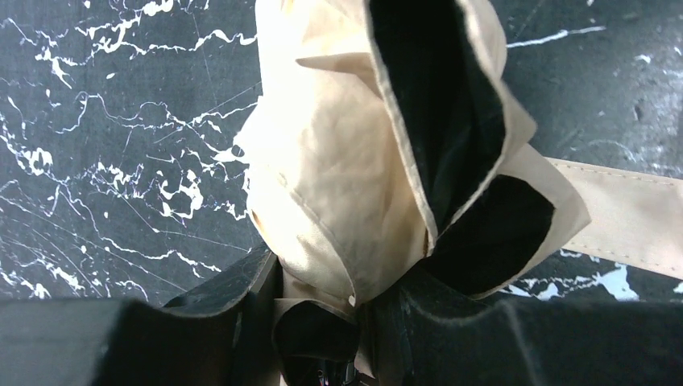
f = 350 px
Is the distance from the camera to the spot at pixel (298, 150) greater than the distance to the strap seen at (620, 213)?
no
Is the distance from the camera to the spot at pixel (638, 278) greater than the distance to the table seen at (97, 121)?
no
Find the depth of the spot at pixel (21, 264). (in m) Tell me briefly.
The spot at pixel (21, 264) lies at roughly 0.348 metres from the camera.
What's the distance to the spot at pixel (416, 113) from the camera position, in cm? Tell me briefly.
The spot at pixel (416, 113) appears at a camera distance of 8.1 centimetres.
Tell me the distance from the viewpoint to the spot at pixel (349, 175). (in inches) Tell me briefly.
From the lens, the spot at pixel (349, 175) is about 3.6 inches away.
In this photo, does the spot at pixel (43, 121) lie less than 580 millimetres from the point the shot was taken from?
yes
